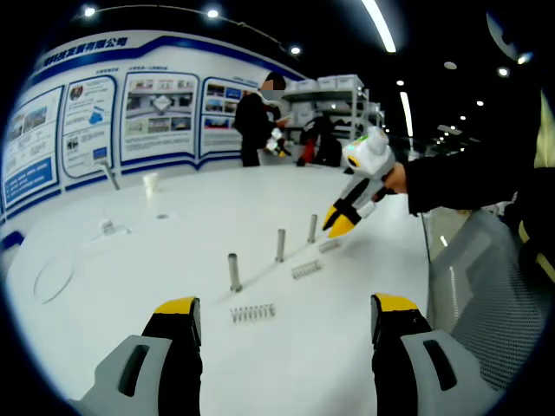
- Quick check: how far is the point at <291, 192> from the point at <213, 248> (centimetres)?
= 45.0
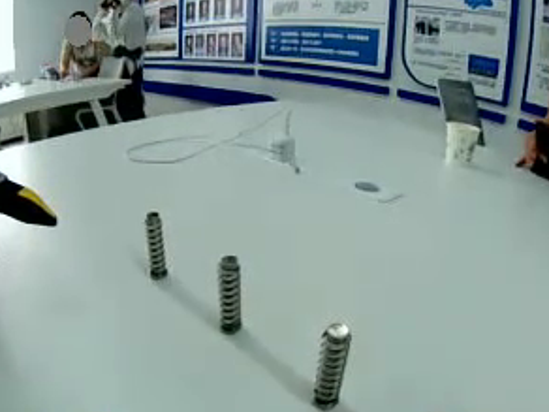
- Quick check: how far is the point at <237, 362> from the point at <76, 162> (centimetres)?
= 54.4
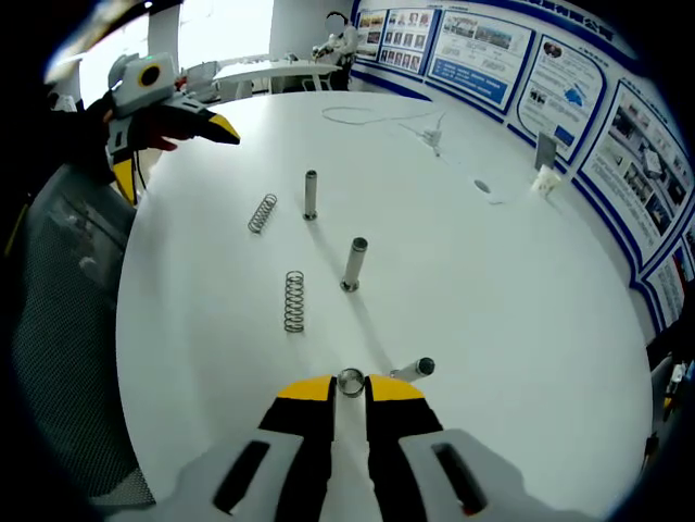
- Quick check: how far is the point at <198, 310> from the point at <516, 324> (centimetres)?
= 32.7
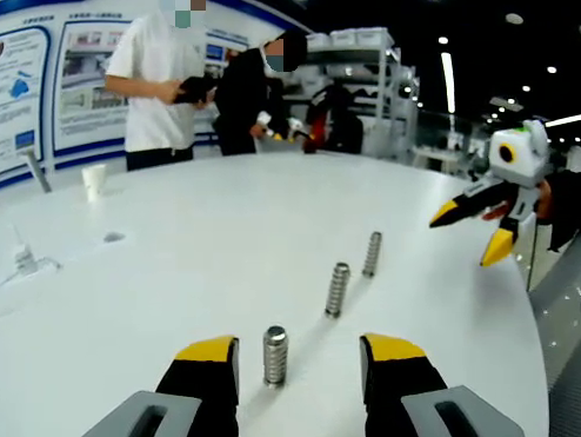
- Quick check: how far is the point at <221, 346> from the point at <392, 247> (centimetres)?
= 34.6
